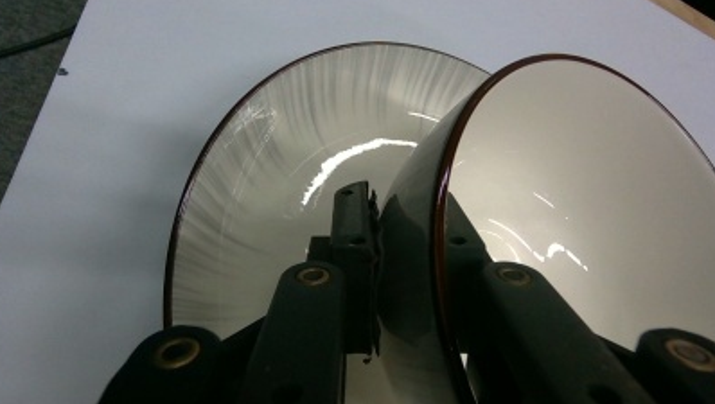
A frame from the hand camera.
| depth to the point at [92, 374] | 9.9 cm |
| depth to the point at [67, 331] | 10.0 cm |
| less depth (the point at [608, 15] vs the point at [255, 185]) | the point at [255, 185] |
